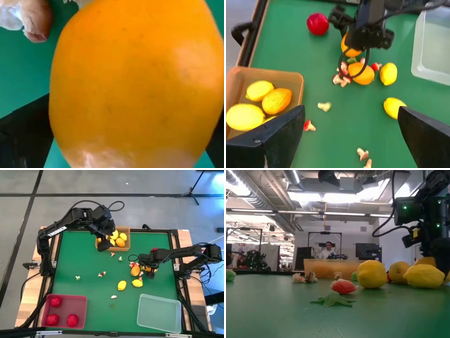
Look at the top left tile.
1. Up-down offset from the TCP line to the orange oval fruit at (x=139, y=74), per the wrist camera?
up by 33mm
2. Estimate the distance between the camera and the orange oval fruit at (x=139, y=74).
60mm
